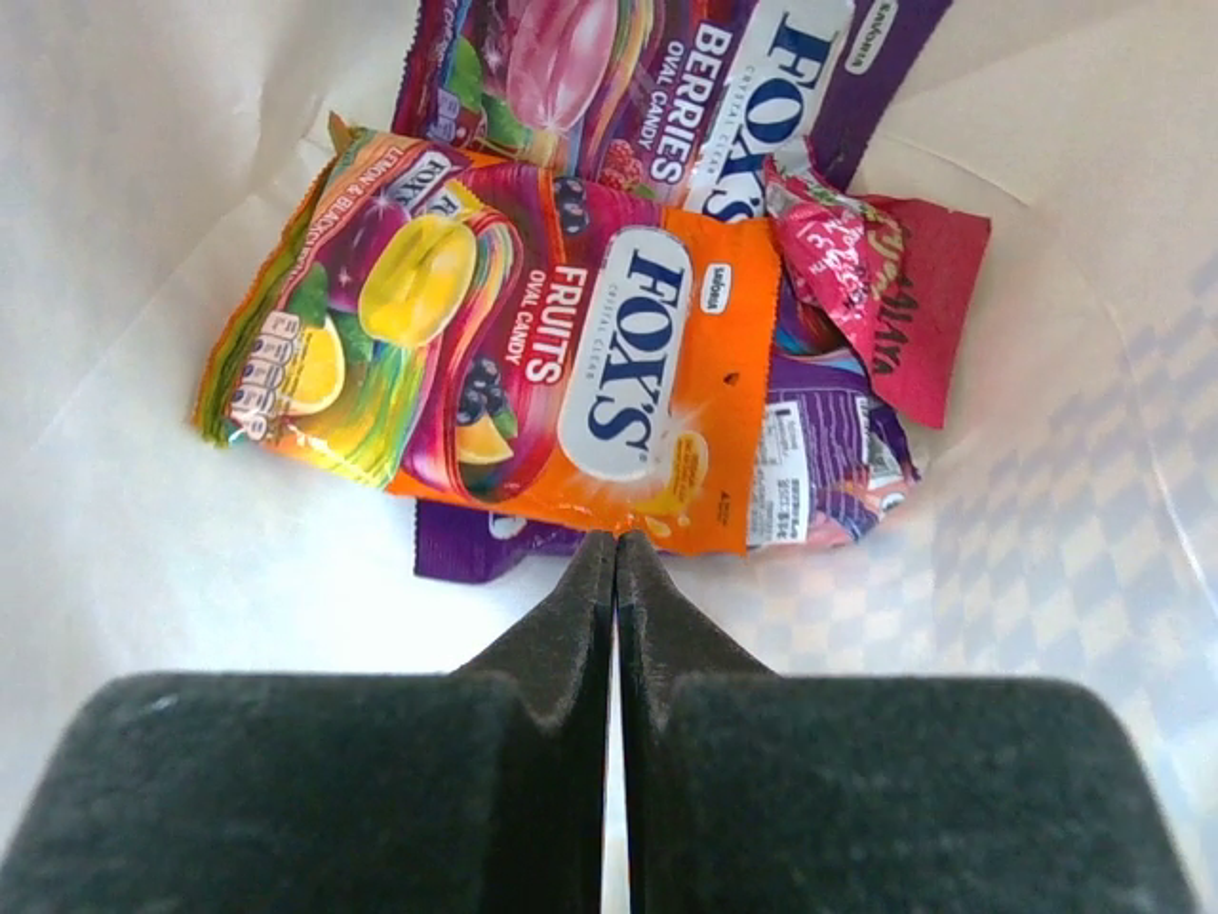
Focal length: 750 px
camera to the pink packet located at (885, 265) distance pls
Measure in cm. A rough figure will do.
The pink packet located at (885, 265) sits about 26 cm away.
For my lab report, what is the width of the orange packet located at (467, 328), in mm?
About 175 mm, judging by the image.
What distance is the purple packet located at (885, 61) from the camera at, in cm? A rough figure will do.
Somewhere near 25 cm.
